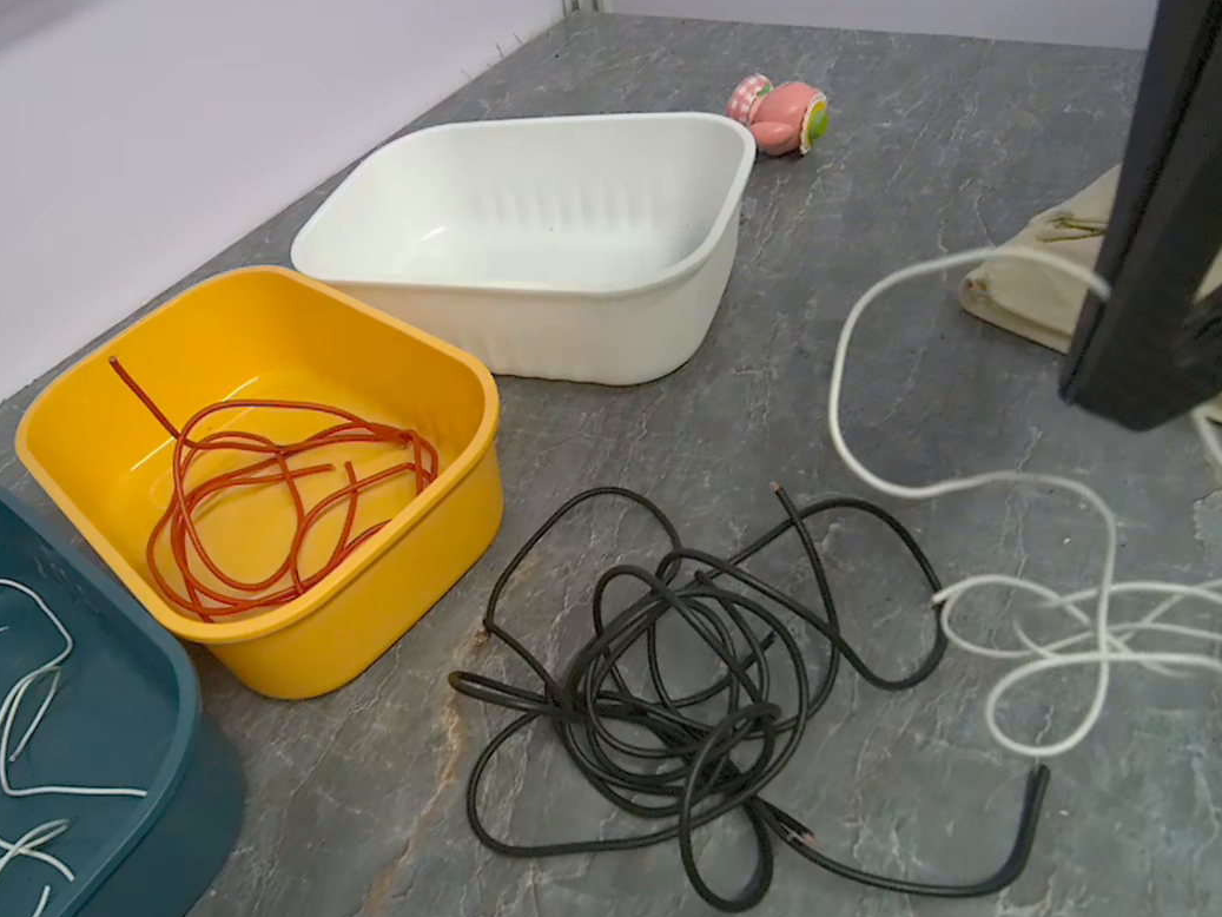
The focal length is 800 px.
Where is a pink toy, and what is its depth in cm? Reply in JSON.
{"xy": [788, 110], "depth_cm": 50.1}
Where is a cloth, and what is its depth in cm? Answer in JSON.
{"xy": [1032, 301], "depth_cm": 37.4}
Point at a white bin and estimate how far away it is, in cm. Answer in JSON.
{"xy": [545, 237], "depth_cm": 52.1}
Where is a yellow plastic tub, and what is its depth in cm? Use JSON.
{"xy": [263, 335], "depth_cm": 47.0}
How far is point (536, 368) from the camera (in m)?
0.42
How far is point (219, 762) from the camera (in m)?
0.28
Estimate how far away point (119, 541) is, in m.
0.41
